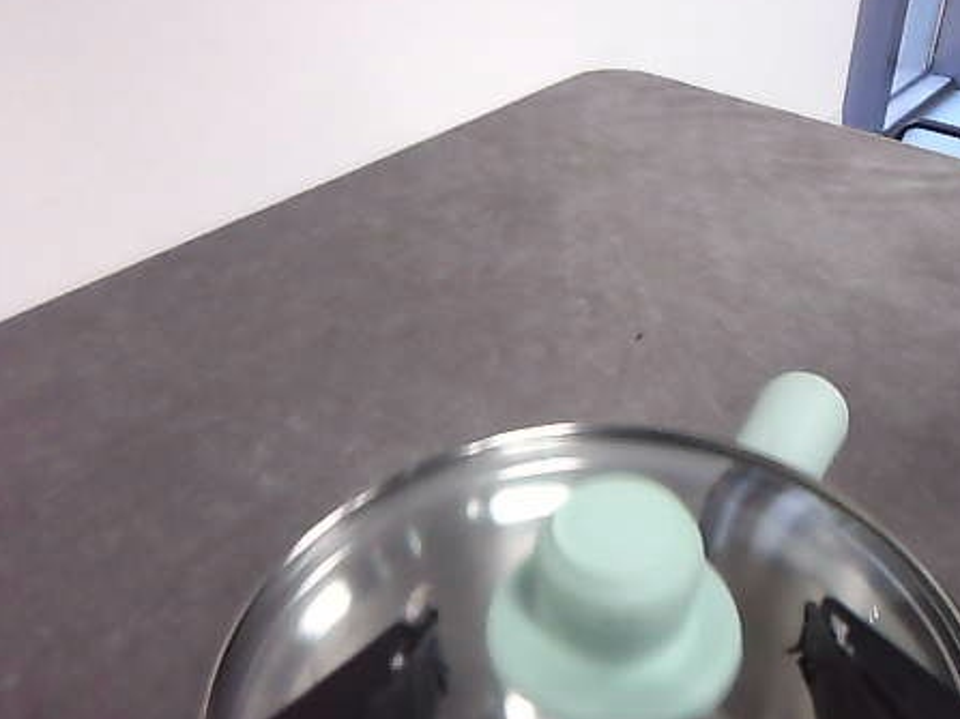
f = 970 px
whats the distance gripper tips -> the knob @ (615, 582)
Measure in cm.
approx. 3.8 cm

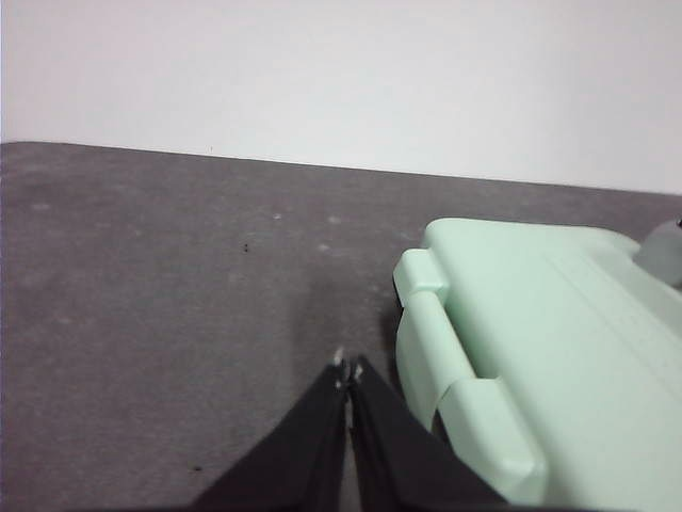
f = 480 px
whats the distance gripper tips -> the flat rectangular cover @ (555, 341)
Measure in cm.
approx. 14.3 cm

